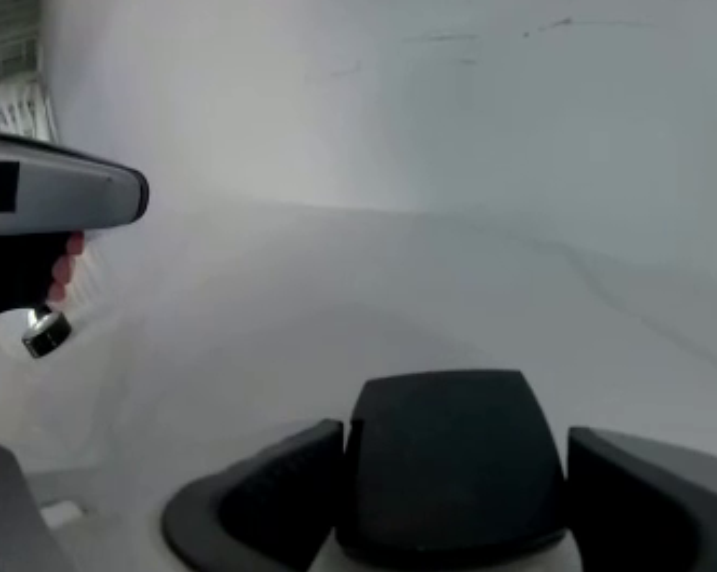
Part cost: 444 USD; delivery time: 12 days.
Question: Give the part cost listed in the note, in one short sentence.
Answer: The part cost is 444 USD.

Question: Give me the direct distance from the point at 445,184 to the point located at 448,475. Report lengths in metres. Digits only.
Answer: 0.279

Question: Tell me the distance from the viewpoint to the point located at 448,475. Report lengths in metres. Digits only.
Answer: 0.094

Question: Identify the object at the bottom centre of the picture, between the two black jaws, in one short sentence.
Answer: It is a smooth, dark, block-like object with a slightly tapered top, though its exact use is unclear.

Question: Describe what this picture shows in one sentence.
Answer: A close-up, slightly blurry view shows a dark block-like object between black gripper jaws in front of a pale, scuffed surface, with part of a grey and black device and some fingertips at the left.

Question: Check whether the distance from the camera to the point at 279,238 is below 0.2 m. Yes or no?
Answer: No.

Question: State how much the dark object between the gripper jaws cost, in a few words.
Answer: Can't tell from the photo.

